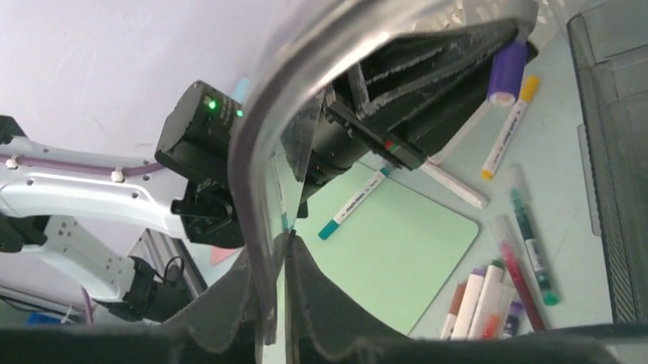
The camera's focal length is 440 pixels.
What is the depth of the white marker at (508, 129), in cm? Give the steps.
Real size ≈ 12.4 cm
Edge pixels: (484, 178), (535, 77)
Size in the image = sqrt((535 - 484)^2 + (178 - 77)^2) = 113 px
Depth = focal length * real size / size in the image = 440 * 12.4 / 113 = 48.3 cm
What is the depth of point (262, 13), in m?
0.919
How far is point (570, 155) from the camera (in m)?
0.400
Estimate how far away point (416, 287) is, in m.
0.451
